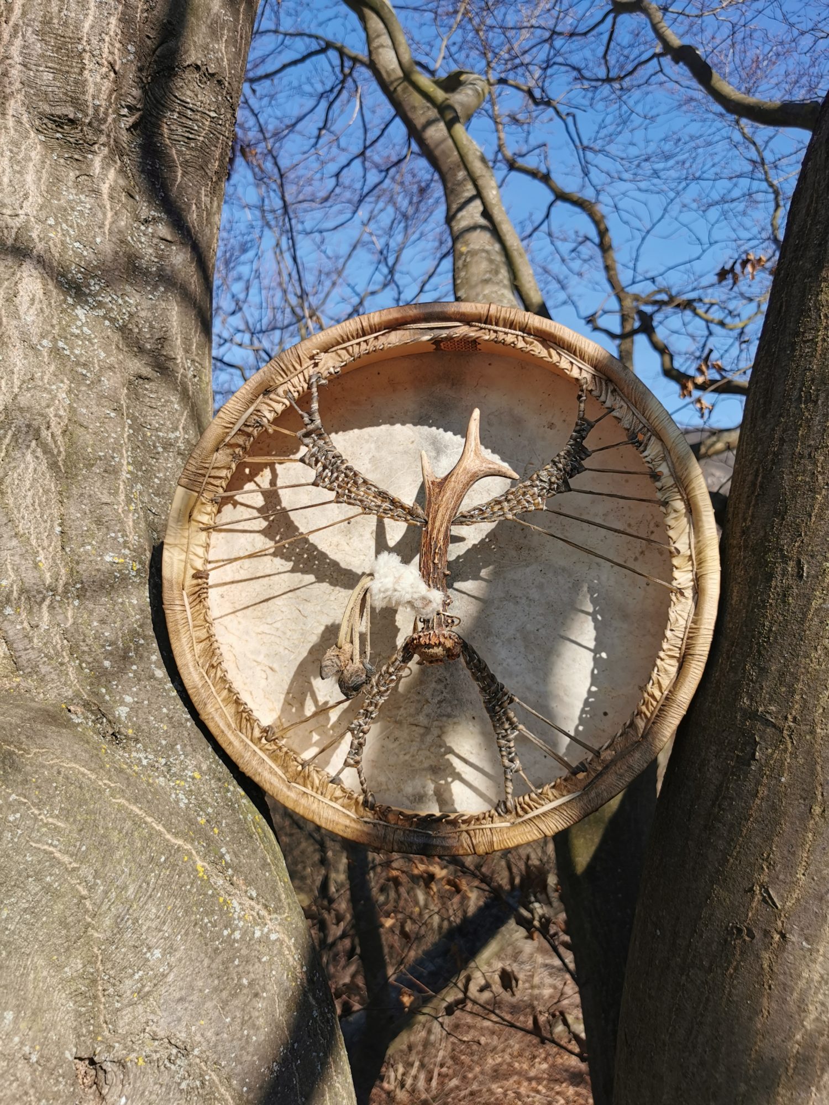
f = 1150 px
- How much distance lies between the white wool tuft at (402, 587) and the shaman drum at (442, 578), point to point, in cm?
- About 3.2 centimetres.
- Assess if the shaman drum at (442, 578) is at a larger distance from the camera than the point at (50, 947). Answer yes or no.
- Yes.
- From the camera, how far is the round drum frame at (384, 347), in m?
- About 0.924 metres.
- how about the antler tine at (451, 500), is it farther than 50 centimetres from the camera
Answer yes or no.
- Yes.
